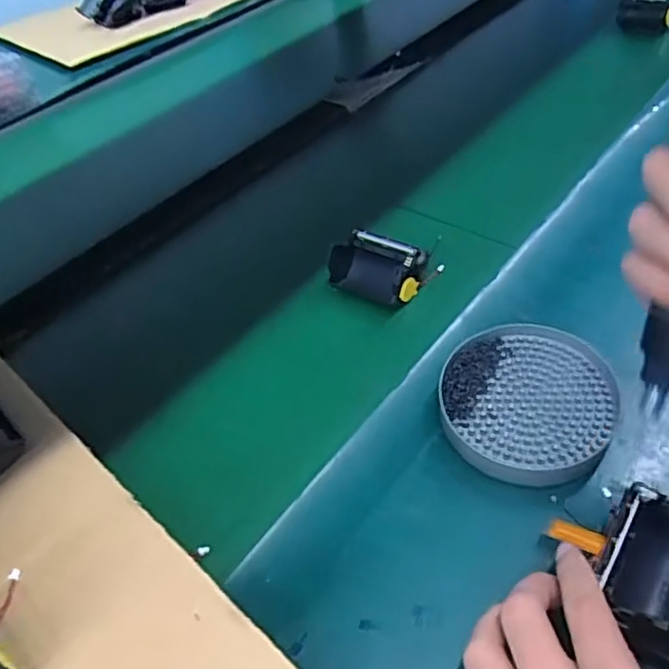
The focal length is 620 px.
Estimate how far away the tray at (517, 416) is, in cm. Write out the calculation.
Edges: (438, 405), (619, 405)
Physical size ≈ 12.0 cm
Apparent size = 619 - 438 = 181 px
Depth = focal length * physical size / apparent size = 620 * 12.0 / 181 = 41.1 cm
